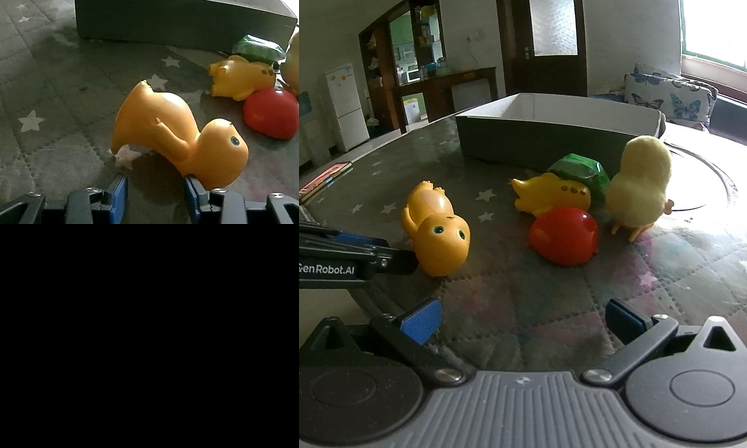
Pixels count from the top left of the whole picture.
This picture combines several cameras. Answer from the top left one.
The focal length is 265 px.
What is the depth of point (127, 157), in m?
0.20
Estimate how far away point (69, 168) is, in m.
0.19
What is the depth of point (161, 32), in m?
0.31
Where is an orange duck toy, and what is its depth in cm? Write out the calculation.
Pixel: (180, 136)
Edge pixels: (116, 115), (241, 173)
Size in pixels = sqrt((241 - 116)^2 + (173 - 115)^2) = 138 px
Physical size: about 8.7 cm
Depth = focal length * physical size / size in pixels = 265 * 8.7 / 138 = 16.7 cm
